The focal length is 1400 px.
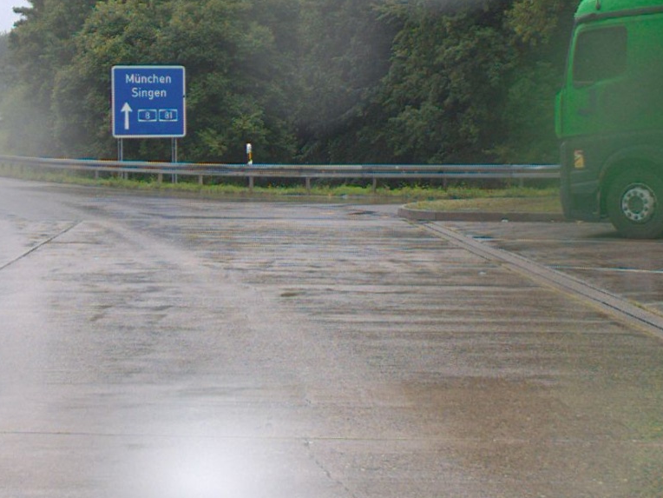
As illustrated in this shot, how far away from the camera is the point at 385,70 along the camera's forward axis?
198 feet

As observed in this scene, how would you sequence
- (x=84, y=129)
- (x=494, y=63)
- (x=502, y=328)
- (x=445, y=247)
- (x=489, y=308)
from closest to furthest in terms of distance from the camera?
(x=502, y=328)
(x=489, y=308)
(x=445, y=247)
(x=494, y=63)
(x=84, y=129)

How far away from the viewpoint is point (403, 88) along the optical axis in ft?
176

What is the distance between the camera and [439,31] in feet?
169

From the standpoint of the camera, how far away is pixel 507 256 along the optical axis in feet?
59.5

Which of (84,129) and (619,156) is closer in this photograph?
(619,156)

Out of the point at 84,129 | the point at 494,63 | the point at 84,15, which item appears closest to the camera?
the point at 494,63

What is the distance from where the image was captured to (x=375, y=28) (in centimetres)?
5978

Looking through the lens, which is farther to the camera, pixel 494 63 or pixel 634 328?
pixel 494 63

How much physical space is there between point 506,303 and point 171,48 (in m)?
38.6

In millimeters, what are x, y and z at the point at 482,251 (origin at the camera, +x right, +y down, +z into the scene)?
(1970, 26, 18850)

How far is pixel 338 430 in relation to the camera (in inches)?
288

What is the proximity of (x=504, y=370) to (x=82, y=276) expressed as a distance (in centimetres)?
632

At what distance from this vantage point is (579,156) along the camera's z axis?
21264mm

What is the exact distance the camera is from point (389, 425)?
7.50 metres

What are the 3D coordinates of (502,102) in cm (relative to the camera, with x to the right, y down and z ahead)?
(615, -505, 5120)

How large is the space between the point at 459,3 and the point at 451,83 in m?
3.49

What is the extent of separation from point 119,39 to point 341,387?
4364cm

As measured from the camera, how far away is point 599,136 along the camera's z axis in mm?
21062

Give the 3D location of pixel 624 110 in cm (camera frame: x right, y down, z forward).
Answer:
(421, -191, 2070)

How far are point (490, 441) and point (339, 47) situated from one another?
59590mm

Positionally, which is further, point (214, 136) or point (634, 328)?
point (214, 136)

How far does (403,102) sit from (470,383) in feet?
163
